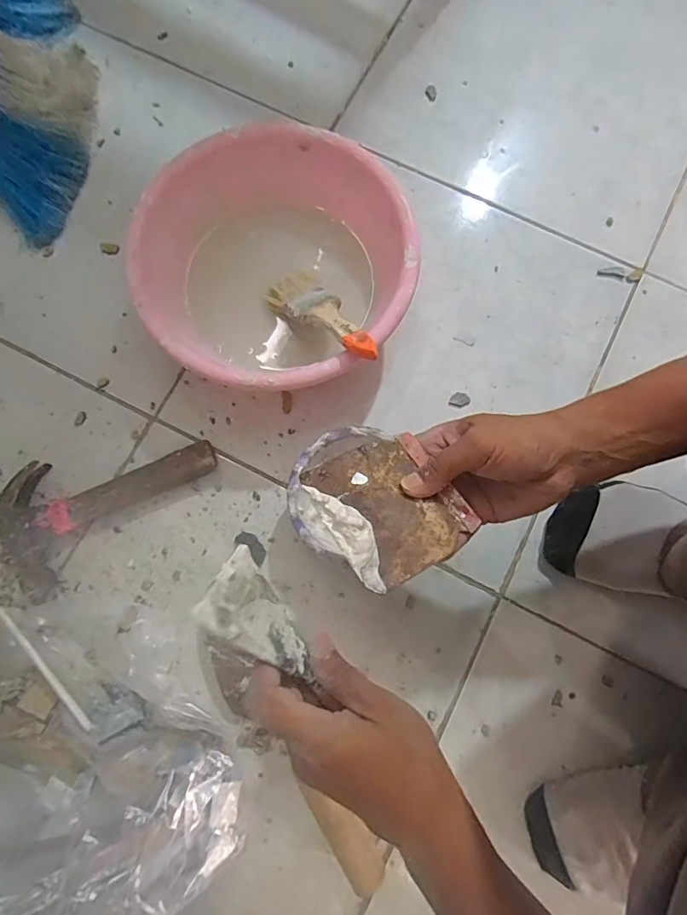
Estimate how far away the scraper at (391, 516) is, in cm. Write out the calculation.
Endpoints: (326, 433), (445, 561)
True span ≈ 12.3 cm
Span in the image = √((445 - 326)² + (561 - 433)²) = 175 px
Focal length ≈ 480 px
Distance from the camera = focal length · true span / span in the image = 480 · 12.3 / 175 = 33.7 cm
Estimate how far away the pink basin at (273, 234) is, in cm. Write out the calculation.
Endpoints: (125, 258), (421, 258)
True span ≈ 30.8 cm
Span in the image = 421 - 125 = 296 px
Distance from the camera = focal length · true span / span in the image = 480 · 30.8 / 296 = 49.9 cm
